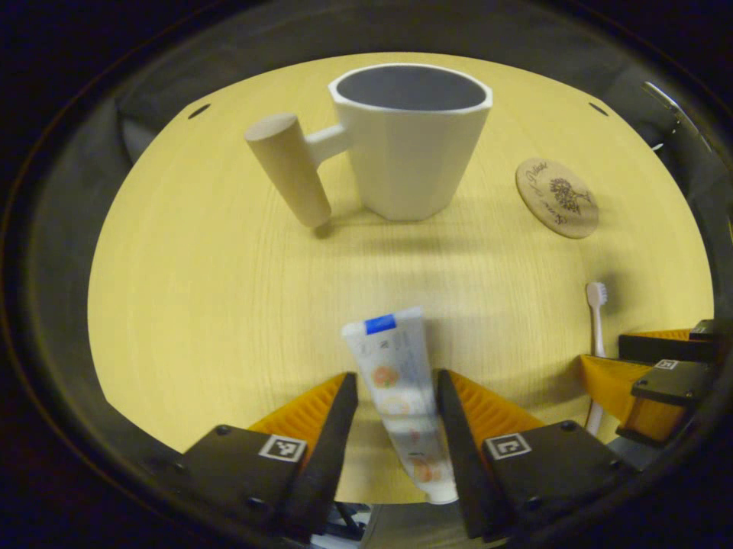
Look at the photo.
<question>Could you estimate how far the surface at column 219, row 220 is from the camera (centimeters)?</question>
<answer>around 19.9 centimeters</answer>
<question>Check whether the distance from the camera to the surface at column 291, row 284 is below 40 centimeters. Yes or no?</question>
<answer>yes</answer>
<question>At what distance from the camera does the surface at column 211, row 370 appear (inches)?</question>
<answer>around 6.2 inches</answer>
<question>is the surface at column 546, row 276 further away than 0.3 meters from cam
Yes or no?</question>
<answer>no</answer>
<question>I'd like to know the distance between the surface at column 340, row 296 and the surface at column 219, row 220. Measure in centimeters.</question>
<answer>around 15.3 centimeters</answer>
